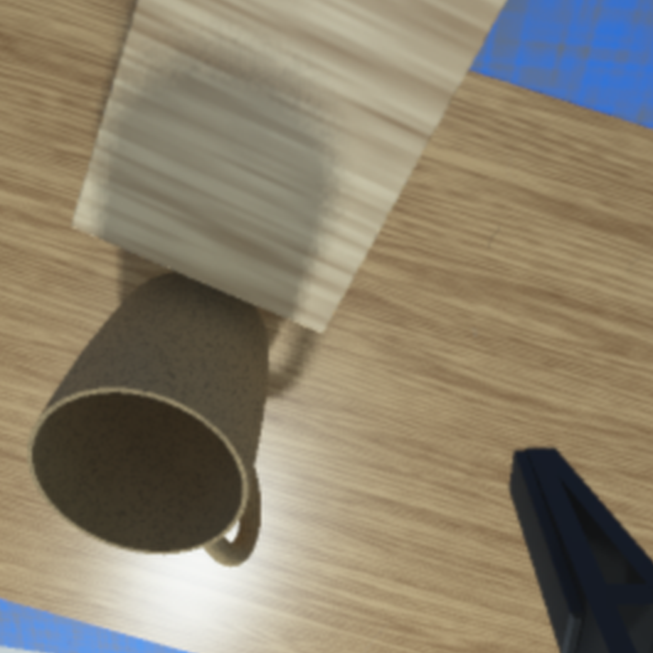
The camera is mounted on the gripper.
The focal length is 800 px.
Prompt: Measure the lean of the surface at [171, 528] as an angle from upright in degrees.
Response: 1°

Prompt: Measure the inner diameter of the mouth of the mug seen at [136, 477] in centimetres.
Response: 7.7 cm

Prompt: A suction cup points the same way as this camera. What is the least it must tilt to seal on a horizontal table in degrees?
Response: 34°

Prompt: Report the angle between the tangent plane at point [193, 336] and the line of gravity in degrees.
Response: 3°

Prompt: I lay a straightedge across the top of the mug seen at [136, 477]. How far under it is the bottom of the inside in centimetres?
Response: 8.7 cm

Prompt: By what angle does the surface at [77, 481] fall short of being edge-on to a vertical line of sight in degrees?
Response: 1°

